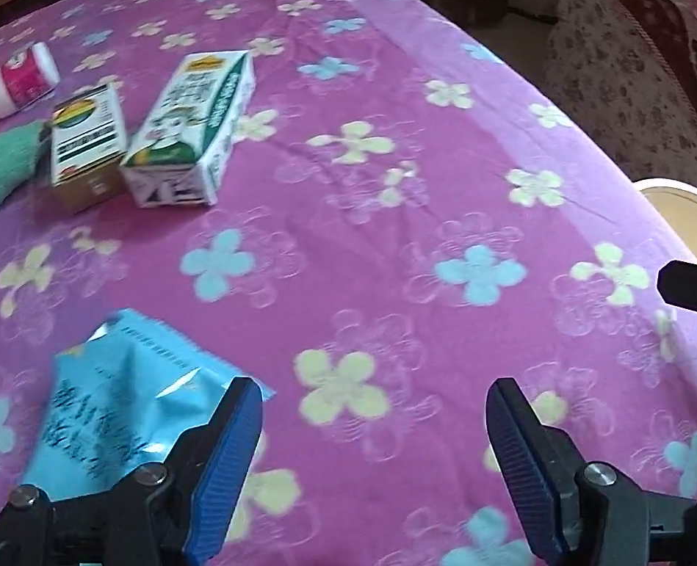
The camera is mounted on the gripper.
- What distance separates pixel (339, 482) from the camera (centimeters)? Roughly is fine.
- 16 cm.
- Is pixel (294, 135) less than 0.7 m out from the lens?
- Yes.
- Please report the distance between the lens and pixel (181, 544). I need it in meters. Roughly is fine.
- 0.06 m.
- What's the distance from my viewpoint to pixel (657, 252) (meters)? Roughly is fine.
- 0.23 m.
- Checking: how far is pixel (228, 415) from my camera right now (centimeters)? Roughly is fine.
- 10 cm.
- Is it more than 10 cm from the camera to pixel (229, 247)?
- Yes.
